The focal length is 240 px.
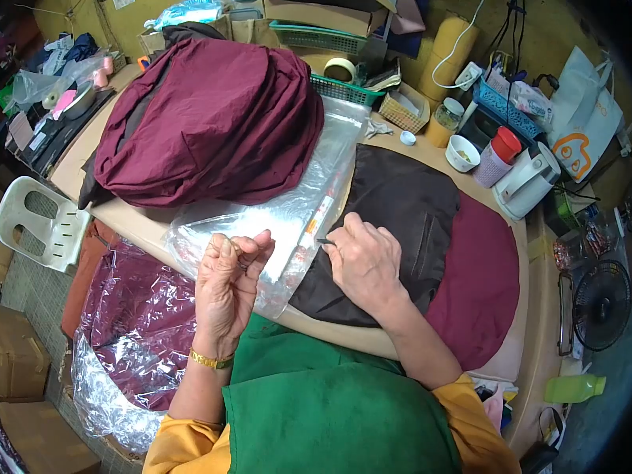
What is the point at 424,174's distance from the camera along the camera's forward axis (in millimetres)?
480

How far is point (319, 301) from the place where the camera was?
0.35 metres

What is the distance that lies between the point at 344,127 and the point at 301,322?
1.448 ft

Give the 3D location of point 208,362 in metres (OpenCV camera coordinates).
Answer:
(-0.122, 0.147, 0.235)

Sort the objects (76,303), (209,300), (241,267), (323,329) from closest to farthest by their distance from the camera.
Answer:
(209,300)
(241,267)
(323,329)
(76,303)

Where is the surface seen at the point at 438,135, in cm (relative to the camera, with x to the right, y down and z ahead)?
(34.1, -27.5, 56.2)

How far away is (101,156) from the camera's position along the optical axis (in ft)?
0.93

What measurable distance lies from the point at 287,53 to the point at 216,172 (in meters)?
0.31

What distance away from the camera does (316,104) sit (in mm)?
519

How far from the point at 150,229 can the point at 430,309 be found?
547 millimetres

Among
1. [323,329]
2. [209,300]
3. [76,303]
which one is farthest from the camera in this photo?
[76,303]

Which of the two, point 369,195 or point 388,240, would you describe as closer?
point 388,240

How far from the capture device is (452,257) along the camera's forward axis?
1.433 ft

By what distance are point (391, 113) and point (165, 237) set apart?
606 millimetres

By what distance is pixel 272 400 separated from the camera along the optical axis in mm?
212

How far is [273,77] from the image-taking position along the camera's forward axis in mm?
392

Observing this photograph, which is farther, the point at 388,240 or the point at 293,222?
the point at 293,222

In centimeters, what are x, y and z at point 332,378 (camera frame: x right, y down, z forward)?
(2.4, 16.9, 25.6)

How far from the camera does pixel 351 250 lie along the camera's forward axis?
0.27 m

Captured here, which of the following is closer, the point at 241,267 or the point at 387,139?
the point at 241,267

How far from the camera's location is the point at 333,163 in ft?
1.63

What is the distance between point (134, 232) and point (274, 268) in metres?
0.31

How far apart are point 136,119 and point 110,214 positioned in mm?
236
